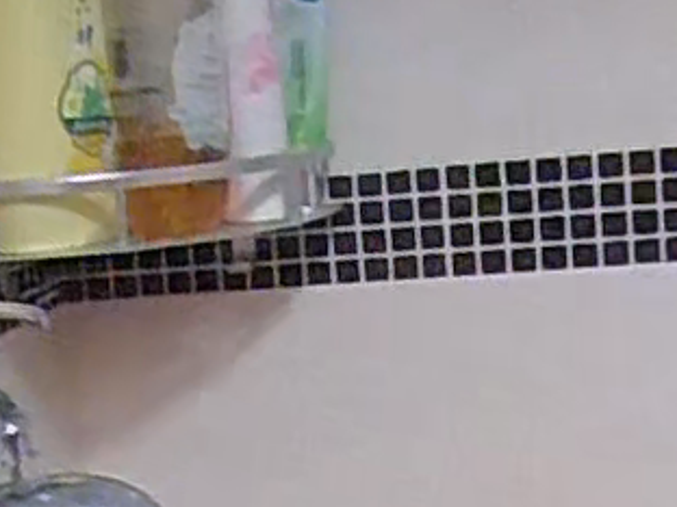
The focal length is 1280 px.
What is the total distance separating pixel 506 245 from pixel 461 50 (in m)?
0.399

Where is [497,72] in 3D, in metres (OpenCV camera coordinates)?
(0.165, -0.188, 1.348)

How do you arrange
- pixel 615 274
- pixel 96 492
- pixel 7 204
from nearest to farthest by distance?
pixel 96 492 → pixel 7 204 → pixel 615 274

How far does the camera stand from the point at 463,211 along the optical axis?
3.033 ft

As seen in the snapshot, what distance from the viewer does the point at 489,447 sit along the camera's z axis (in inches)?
38.01

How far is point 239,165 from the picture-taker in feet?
2.537

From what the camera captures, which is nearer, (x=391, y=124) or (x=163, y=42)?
(x=163, y=42)

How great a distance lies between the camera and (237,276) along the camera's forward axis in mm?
949

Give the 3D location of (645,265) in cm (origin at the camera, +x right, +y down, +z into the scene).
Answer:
(21.6, 0.8, 93.0)

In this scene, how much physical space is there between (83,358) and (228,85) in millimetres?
266

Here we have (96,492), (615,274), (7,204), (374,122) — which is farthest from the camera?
(374,122)

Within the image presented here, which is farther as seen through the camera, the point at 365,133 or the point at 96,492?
the point at 365,133

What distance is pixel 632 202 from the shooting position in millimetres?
926

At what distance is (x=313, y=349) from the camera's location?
0.965 m

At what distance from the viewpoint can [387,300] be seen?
95.2 cm

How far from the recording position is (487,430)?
0.963 m

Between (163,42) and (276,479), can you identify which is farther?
(276,479)

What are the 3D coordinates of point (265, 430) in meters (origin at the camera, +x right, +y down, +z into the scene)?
(-0.055, 0.135, 0.973)

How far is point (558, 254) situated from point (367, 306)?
14.3 cm

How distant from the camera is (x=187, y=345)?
3.149 ft

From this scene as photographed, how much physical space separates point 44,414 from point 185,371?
0.365 ft

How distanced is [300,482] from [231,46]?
0.358 m

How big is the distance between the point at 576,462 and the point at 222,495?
26.5 centimetres
